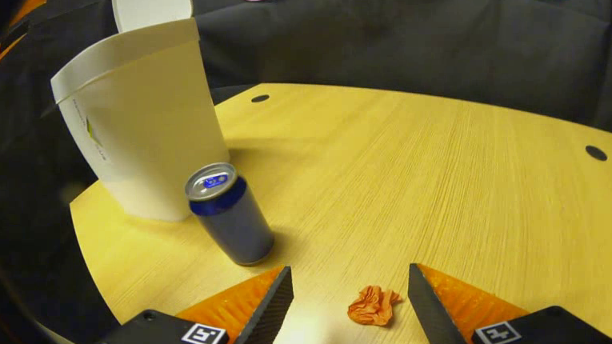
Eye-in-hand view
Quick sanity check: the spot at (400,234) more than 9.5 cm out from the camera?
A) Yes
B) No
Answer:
A
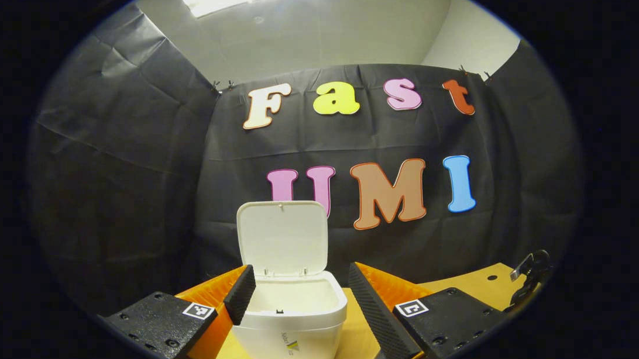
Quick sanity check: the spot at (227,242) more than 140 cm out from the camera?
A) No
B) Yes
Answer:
A
